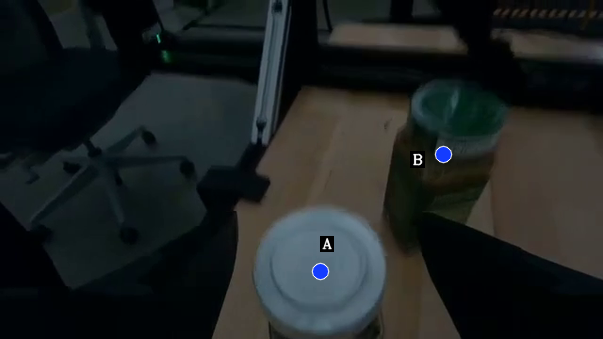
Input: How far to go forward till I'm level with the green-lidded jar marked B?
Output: About 4.5 cm
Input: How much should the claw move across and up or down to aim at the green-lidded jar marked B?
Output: 5.6 cm to the right; 1.1 cm up
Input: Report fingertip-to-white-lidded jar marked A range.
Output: About 1.8 cm
